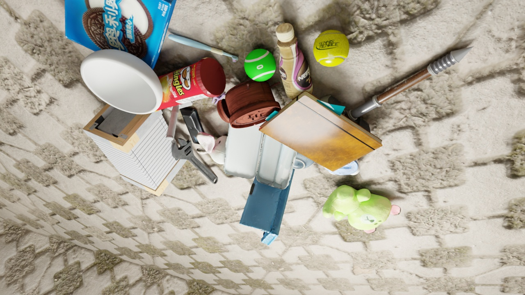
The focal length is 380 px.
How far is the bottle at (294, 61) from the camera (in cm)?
74.7
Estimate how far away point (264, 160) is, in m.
0.955
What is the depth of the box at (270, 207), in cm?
106.1
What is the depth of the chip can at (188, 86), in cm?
87.5
